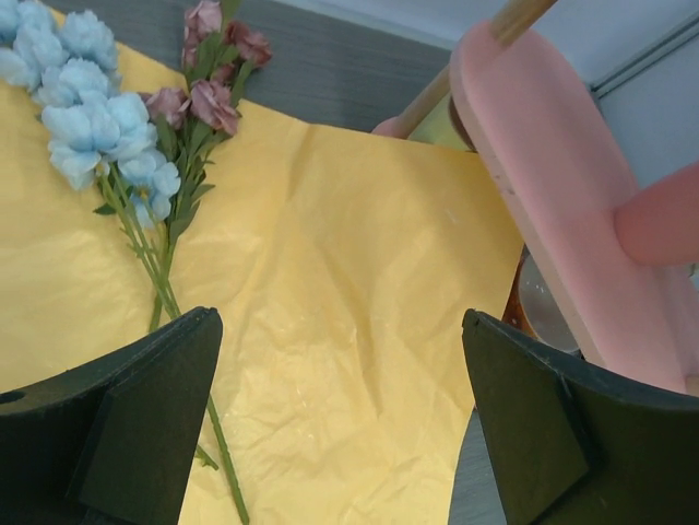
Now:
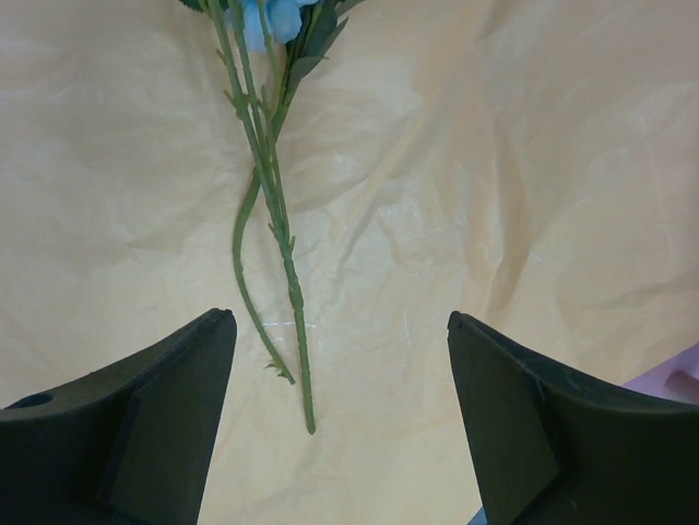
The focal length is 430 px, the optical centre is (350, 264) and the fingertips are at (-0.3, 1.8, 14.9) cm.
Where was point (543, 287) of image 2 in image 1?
[390, 336]
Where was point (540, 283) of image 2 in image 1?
[387, 335]
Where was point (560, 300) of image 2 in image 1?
[406, 342]
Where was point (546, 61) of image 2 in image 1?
[329, 201]
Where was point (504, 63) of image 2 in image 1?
[306, 209]
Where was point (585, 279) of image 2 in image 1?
[413, 320]
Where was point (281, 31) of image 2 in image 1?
[159, 212]
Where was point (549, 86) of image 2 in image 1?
[336, 213]
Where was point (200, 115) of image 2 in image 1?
[112, 274]
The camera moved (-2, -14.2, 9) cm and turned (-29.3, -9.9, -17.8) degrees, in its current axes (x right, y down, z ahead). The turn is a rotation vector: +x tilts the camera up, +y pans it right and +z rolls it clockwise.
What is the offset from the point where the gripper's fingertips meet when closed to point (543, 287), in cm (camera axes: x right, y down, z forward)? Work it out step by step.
In image 1: (390, 336)
Lens distortion: small
Corrected for the turn = (390, 336) rotated by (29.3, 9.9, 17.8) degrees = (481, 134)
Parallax in y = 134 − 287 = -153 px
Pixels from centre = 134 − 264 = -130 px
Depth = (focal length × move down − pixels from centre × move ahead) ÷ parallax = (430 × (-14.2) − (-130) × 9) ÷ (-153) = (-6106 − (-1170)) ÷ (-153) = -4936 ÷ (-153) = 32.3 cm
Right of the camera = (x − centre x) × depth ÷ focal length = (543 − 350) × 32.3 ÷ 430 = 14.5 cm
Down from the camera = (y − centre y) × depth ÷ focal length = (287 − 264) × 32.3 ÷ 430 = 1.7 cm
Offset = (right, down, depth) − fingertips = (14.5, 1.7, 32.3) − (-0.3, 1.8, 14.9) = (14.8, -0.1, 17.4) cm
Between the fingers? no
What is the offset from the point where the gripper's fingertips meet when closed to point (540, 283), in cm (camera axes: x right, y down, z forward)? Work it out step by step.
In image 1: (387, 335)
Lens distortion: small
Corrected for the turn = (387, 335) rotated by (29.3, 9.9, 17.8) degrees = (478, 132)
Parallax in y = 132 − 283 = -151 px
Pixels from centre = 132 − 264 = -132 px
Depth = (focal length × move down − pixels from centre × move ahead) ÷ parallax = (430 × (-14.2) − (-132) × 9) ÷ (-151) = (-6106 − (-1188)) ÷ (-151) = -4918 ÷ (-151) = 32.6 cm
Right of the camera = (x − centre x) × depth ÷ focal length = (540 − 350) × 32.6 ÷ 430 = 14.4 cm
Down from the camera = (y − centre y) × depth ÷ focal length = (283 − 264) × 32.6 ÷ 430 = 1.4 cm
Offset = (right, down, depth) − fingertips = (14.4, 1.4, 32.6) − (-0.3, 1.8, 14.9) = (14.7, -0.4, 17.7) cm
Between the fingers? no
